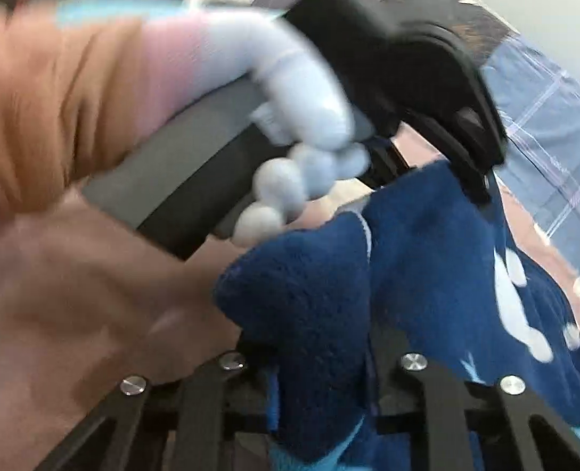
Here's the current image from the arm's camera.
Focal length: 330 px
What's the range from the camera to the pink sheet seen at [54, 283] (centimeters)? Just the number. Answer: 12
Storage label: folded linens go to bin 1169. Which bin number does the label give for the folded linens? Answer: The label says folded linens go to bin 1169.
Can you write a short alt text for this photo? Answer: A close-up of black grippers and dark blue patterned fabric above a pinkish-brown surface.
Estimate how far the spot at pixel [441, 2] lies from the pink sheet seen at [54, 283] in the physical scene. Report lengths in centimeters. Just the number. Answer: 139
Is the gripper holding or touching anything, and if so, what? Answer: It is gripping a bunched-up piece of dark blue fabric with white spots.
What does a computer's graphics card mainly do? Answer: It processes and renders the images shown on the screen.
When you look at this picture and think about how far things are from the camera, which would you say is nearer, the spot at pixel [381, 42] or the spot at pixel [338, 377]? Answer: spot at pixel [338, 377]
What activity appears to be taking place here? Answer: Handling or folding cloth
